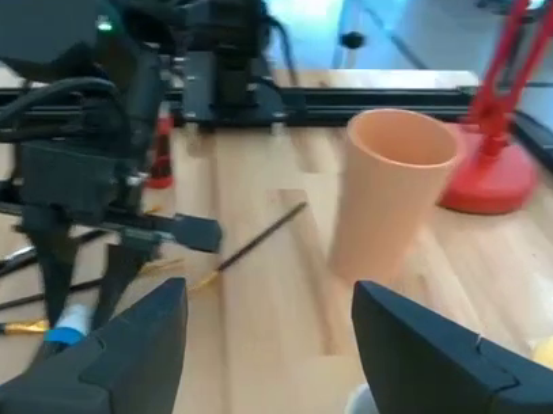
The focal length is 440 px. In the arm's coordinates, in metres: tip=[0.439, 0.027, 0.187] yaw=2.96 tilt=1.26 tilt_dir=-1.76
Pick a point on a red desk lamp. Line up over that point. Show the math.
Red desk lamp: at (493, 181)
Where the gripper would land: below the picture
Offset right in the picture ≈ 0.258 m
Offset up in the picture ≈ 0.318 m
Picture right, in the arm's axes = (cos(yaw), sin(yaw)) = (cos(2.96), sin(2.96)) = (-0.984, 0.181)
Picture up, in the arm's axes = (-sin(yaw), cos(yaw)) = (-0.181, -0.984)
Move = offset right × picture right + offset up × picture up = 0.258 × (-0.984, 0.181) + 0.318 × (-0.181, -0.984) = (-0.311, -0.266) m
Goal = tip + move = (0.439, 0.027) + (-0.311, -0.266) = (0.128, -0.239) m
Length of the move = √((-0.311)² + (-0.266)²) = 0.409 m
Lined up before the move (within 0.02 m)? 0.409 ≥ 0.02, so no
